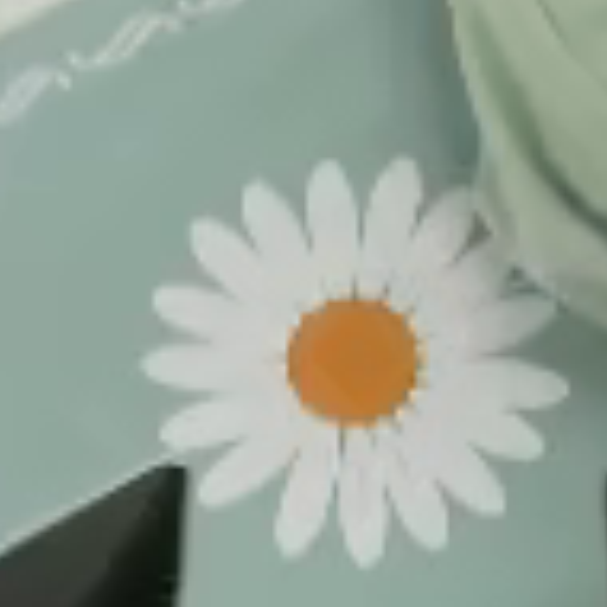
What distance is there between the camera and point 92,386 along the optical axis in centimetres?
44.6

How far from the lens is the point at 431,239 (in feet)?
1.44

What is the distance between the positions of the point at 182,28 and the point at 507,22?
0.301 feet

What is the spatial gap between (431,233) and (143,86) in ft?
0.30

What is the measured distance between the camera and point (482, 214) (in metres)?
0.44

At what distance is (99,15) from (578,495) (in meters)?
0.20

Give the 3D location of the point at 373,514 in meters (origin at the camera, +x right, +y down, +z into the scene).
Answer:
(0.021, 0.061, 0.448)

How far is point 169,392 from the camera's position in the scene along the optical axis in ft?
1.46

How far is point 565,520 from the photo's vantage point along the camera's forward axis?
447 millimetres

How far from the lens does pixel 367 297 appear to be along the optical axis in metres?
0.44

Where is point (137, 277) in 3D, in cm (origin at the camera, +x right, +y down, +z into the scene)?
(-4.7, -0.7, 44.3)

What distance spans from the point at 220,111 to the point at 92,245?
53 millimetres

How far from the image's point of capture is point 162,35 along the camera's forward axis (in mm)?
437

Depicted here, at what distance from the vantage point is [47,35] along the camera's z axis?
1.436 ft

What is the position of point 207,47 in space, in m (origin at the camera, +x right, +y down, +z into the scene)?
(-0.027, -0.072, 0.437)

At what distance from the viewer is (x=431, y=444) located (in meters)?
0.45

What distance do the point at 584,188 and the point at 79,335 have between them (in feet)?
0.49

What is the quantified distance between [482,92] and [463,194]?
0.03m
